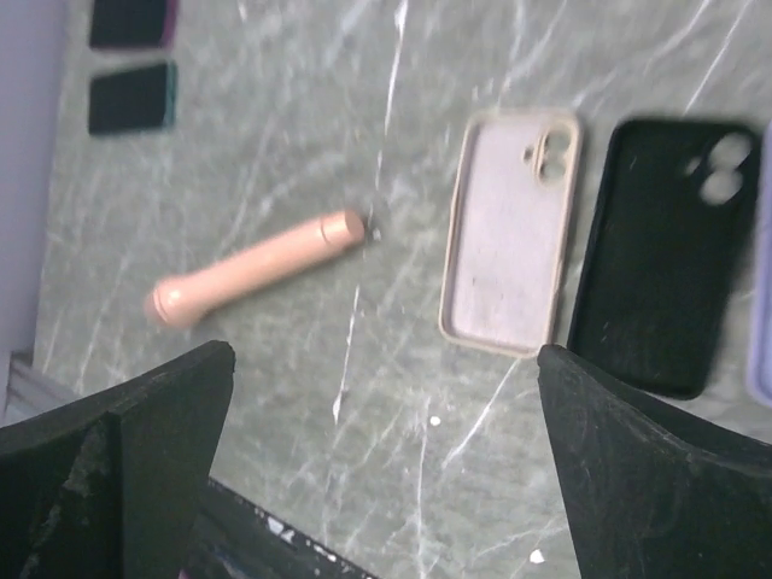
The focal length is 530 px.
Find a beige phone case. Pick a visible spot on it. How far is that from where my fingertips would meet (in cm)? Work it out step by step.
Where the fingertips would meet: at (382, 353), depth ≈ 14.9 cm
Beige phone case: at (512, 193), depth ≈ 34.0 cm
Forward = object depth - fingertip depth = 34.0 - 14.9 = 19.1 cm
Right of the fingertips ≈ 7.7 cm
Down from the fingertips ≈ -7.9 cm
Distance = √(forward² + right² + down²) = √(19.1² + 7.7² + (-7.9)²) = 22.1 cm
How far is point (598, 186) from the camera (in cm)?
31.2
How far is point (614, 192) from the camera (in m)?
0.303
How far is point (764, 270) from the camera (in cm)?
26.5
